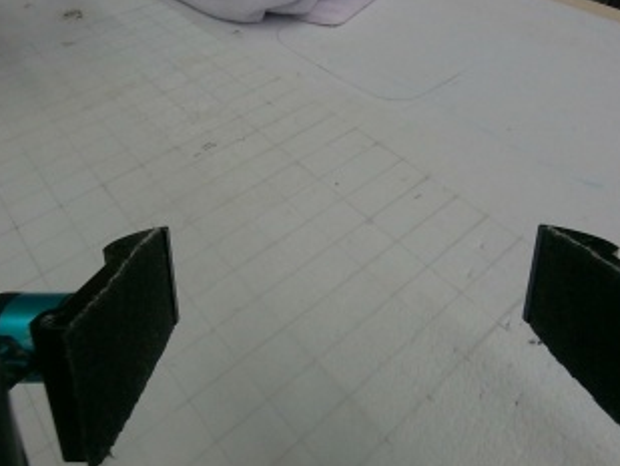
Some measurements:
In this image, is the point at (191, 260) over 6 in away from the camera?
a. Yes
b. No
a.
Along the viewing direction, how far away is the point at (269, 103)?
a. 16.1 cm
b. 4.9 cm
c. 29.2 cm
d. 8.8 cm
c.
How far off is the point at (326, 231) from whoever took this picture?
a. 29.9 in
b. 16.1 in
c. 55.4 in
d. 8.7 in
d.
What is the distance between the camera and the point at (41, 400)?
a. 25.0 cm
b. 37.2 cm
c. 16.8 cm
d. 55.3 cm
c.
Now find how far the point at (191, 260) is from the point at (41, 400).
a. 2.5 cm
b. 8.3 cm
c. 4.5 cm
b.
